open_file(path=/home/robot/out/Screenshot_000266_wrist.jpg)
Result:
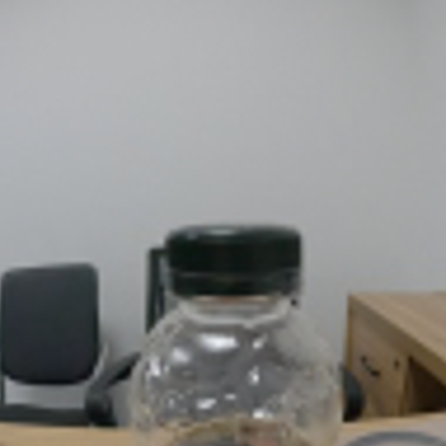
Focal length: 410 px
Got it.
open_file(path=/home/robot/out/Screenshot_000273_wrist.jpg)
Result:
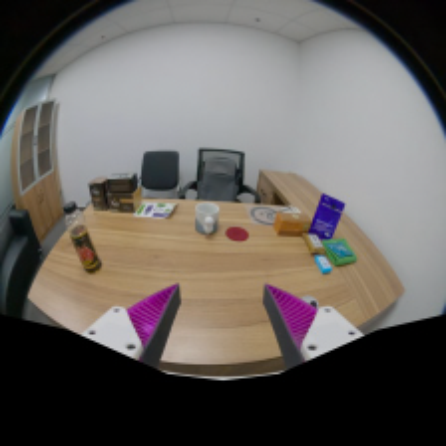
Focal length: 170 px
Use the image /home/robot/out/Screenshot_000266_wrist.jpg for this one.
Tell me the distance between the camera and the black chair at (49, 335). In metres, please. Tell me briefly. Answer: Roughly 1.22 m.
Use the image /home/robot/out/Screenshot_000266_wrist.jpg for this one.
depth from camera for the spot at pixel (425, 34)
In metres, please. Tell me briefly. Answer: Somewhere near 1.45 m.
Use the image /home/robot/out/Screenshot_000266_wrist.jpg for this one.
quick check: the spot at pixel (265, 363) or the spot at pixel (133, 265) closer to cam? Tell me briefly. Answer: The spot at pixel (265, 363), by the look of it.
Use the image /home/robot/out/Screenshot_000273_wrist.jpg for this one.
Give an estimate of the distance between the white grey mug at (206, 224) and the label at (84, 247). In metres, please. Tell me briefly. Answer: Estimated: 0.41 m.
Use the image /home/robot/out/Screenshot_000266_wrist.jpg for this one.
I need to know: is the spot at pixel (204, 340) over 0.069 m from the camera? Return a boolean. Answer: true
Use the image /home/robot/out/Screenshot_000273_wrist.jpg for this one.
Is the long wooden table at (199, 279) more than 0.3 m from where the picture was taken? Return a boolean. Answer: true
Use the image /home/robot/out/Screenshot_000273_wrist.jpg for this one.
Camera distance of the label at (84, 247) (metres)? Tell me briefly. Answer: Close to 0.36 m.
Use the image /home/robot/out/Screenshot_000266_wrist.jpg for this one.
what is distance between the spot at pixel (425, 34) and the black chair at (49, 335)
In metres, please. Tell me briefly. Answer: About 1.85 m.
